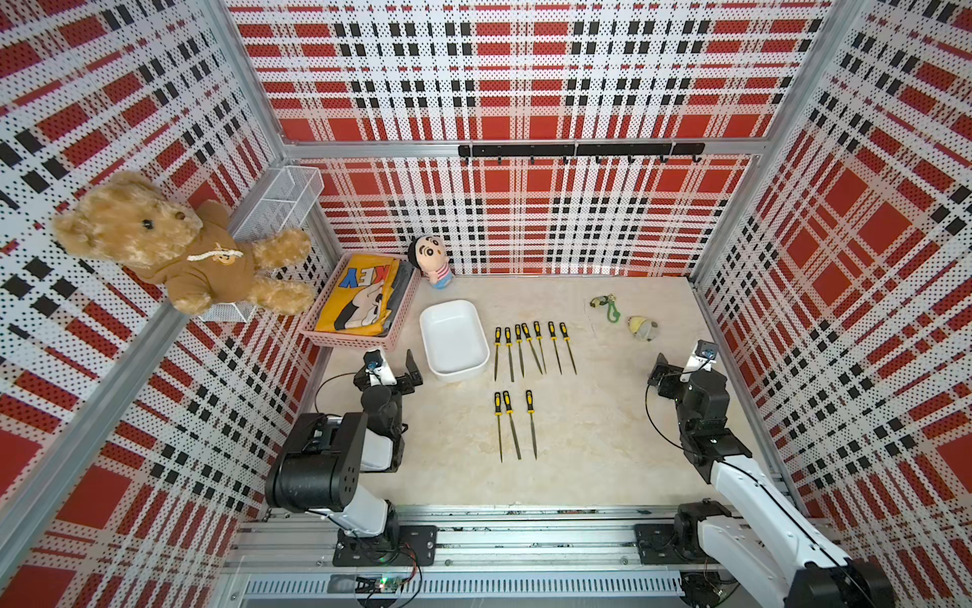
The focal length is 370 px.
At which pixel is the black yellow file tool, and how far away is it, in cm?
(498, 334), 108.1 cm
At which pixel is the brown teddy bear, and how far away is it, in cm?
(202, 263), 55.9 cm
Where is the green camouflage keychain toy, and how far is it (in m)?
(606, 300), 1.157 m
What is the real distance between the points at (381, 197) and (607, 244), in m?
0.710
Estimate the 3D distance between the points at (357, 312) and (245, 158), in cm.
43.9
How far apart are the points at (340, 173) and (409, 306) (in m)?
0.411
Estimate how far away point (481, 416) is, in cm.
93.2
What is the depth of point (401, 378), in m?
0.809
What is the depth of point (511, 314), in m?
1.146
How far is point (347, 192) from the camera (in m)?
1.037
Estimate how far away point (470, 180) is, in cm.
101.5
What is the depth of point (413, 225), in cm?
114.1
